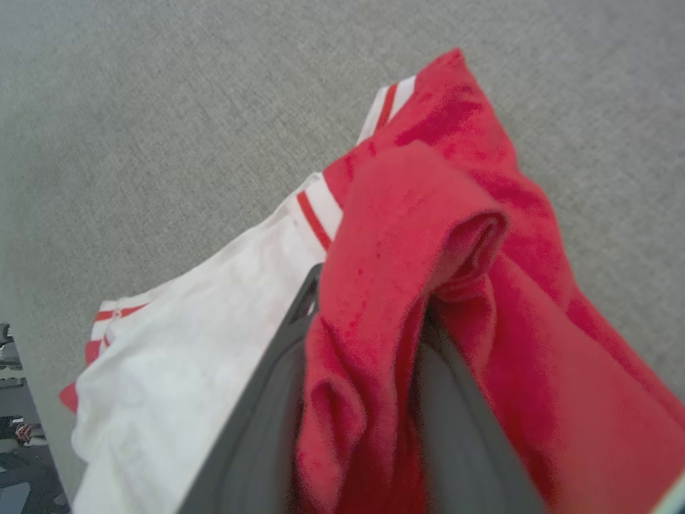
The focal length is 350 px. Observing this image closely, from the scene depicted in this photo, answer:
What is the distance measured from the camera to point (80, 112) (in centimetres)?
18.7

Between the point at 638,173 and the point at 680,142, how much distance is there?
1.9 cm

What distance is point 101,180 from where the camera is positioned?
6.68 inches

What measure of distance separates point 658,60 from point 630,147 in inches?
1.60

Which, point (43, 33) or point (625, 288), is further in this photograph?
point (43, 33)

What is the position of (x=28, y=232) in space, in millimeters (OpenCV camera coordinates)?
(-164, -13, 182)

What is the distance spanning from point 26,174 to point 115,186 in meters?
0.074

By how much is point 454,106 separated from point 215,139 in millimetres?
102

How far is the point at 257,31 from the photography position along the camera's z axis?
0.164 meters

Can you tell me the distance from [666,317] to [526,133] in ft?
0.236

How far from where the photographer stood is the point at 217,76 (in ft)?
0.535

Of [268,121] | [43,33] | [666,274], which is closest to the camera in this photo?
[666,274]

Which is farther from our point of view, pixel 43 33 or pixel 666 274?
pixel 43 33

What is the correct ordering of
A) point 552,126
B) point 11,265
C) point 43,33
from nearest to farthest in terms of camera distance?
1. point 552,126
2. point 11,265
3. point 43,33

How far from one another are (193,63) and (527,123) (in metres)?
0.155

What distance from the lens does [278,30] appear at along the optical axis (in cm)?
16.1

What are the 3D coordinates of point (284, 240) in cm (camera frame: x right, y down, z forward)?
(-2.0, -0.6, 11.8)

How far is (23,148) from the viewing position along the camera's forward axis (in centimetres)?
19.9

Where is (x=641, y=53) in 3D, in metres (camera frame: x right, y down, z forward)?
(0.110, -0.075, 0.119)

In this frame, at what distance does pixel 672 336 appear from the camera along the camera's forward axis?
9.2cm

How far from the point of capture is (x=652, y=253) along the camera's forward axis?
0.099 metres

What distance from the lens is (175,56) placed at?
0.573ft

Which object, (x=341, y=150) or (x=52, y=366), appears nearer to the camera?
(x=341, y=150)
